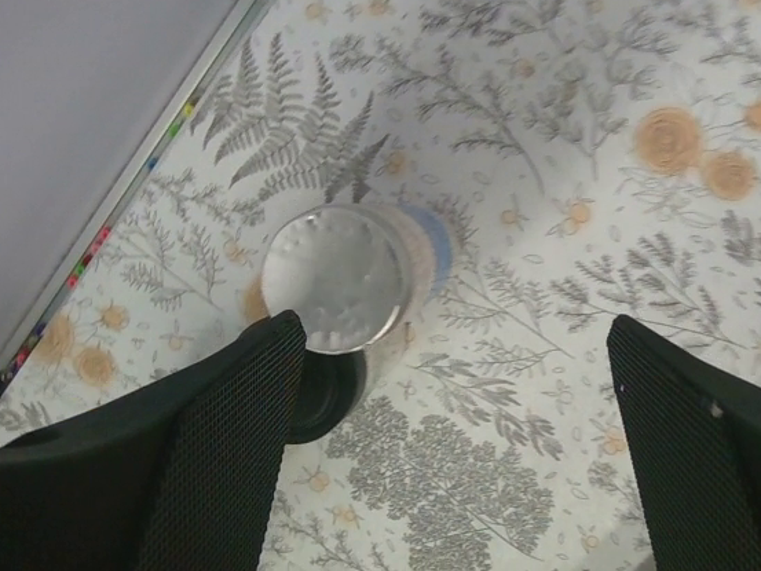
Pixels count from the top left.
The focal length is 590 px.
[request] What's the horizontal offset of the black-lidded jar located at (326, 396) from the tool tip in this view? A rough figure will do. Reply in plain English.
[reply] Just about 6cm left.
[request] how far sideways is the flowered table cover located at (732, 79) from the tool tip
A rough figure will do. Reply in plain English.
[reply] Around 16cm right.
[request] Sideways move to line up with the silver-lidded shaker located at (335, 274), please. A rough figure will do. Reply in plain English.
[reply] Roughly 5cm left.
